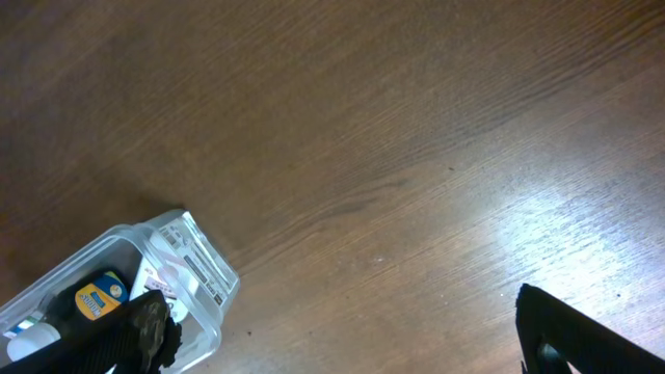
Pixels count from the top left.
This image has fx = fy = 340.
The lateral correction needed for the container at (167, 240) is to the left.
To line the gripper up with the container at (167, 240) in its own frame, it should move 146 millimeters left and 98 millimeters down.
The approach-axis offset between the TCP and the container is 180 millimeters.
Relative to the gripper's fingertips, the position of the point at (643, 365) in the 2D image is lower.
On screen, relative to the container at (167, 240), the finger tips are lower.
